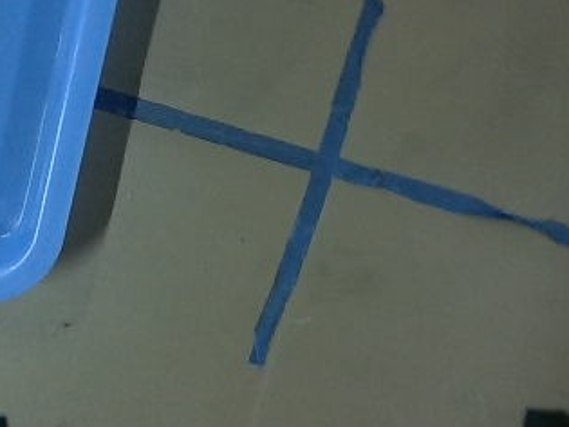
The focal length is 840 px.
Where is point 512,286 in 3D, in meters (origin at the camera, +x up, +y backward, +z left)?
(-0.033, -0.407, -0.105)

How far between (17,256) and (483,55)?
22.6 centimetres

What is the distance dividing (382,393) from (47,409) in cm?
16.0

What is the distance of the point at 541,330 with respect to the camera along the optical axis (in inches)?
16.25

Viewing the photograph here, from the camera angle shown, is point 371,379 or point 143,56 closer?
point 143,56

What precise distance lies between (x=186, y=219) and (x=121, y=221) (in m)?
0.03

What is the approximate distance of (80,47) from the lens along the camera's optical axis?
343mm

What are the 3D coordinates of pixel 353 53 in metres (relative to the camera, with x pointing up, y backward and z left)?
(0.072, -0.379, -0.031)

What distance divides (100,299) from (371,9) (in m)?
0.18

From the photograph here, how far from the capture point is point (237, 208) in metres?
0.39

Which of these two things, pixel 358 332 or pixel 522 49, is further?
pixel 358 332

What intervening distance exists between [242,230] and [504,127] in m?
0.13

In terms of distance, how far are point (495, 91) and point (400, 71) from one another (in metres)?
0.04

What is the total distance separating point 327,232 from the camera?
0.40 metres

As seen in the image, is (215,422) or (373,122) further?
(215,422)

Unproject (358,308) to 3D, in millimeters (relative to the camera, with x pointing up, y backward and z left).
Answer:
(-44, -406, -34)

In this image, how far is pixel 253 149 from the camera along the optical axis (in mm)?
386

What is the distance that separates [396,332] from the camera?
0.41m

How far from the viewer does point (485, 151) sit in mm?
392

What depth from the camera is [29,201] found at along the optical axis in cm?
38.0

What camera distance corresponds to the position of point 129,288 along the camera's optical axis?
0.40m
